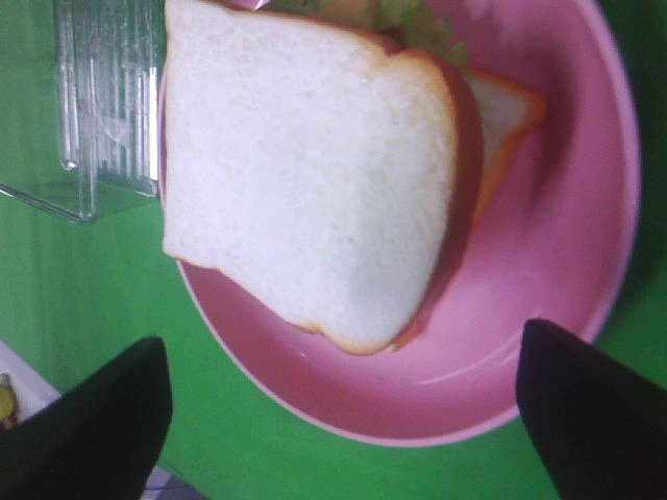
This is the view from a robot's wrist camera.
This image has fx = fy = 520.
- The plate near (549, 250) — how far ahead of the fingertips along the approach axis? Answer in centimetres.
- Something like 6.6 cm.
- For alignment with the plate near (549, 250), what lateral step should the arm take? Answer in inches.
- Probably 2.7 in right.
